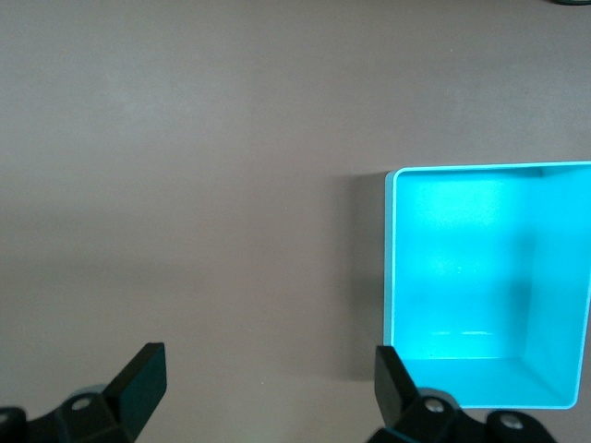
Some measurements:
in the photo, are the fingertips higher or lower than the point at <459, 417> Higher
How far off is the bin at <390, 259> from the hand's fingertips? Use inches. Approx. 12.5 in
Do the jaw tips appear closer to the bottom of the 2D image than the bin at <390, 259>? Yes
